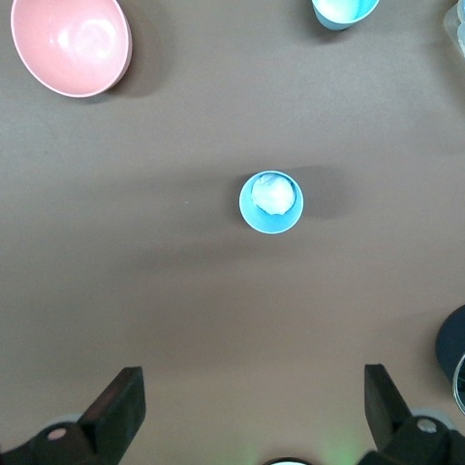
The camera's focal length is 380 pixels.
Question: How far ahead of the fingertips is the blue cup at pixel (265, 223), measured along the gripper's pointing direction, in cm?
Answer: 34.9 cm

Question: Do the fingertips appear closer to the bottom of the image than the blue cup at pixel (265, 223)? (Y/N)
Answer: Y

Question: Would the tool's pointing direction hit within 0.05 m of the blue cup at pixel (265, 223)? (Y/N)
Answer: Y

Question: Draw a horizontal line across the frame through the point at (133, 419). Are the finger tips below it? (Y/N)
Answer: N

